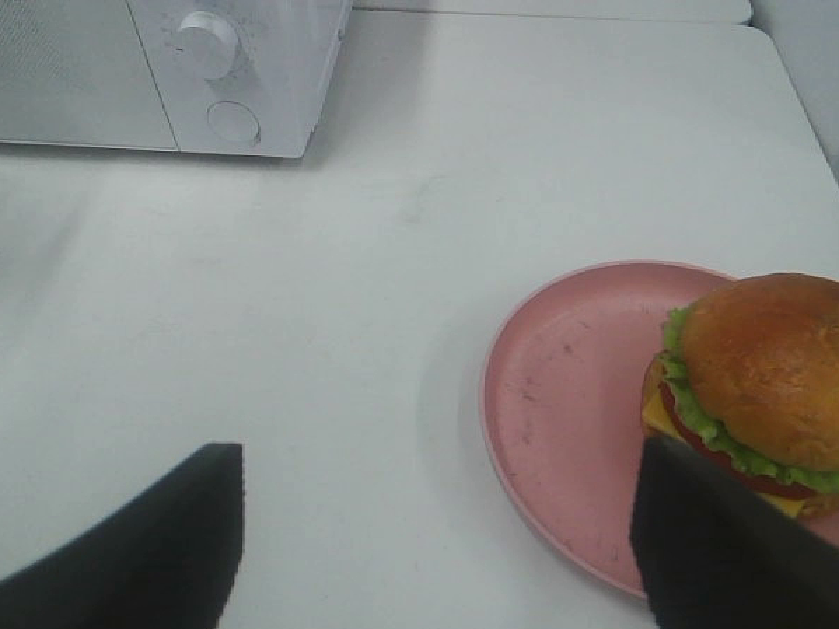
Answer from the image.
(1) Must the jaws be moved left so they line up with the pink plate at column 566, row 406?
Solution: no
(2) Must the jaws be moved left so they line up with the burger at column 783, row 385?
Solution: no
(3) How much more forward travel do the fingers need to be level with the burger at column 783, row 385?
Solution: The burger at column 783, row 385: 0.168 metres.
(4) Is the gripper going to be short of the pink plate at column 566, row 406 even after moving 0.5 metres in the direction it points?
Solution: no
